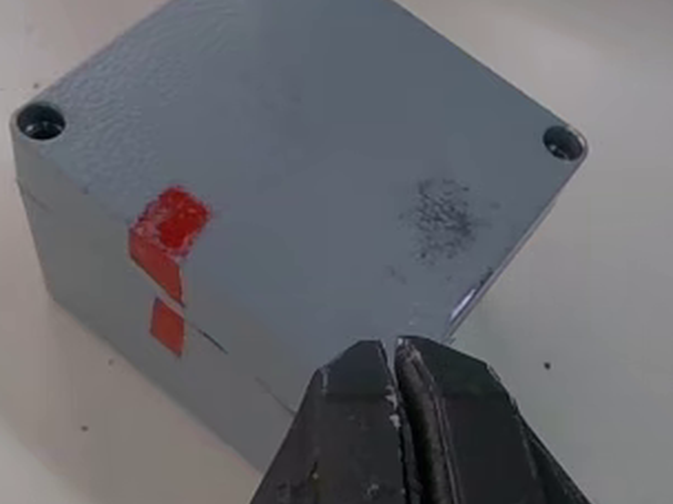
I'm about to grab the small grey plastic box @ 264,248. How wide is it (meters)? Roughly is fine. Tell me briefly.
The physical width of the small grey plastic box @ 264,248 comes out to 0.08 m.
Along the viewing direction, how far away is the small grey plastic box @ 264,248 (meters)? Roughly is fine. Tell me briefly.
Measured from the camera, the small grey plastic box @ 264,248 is 0.14 m away.
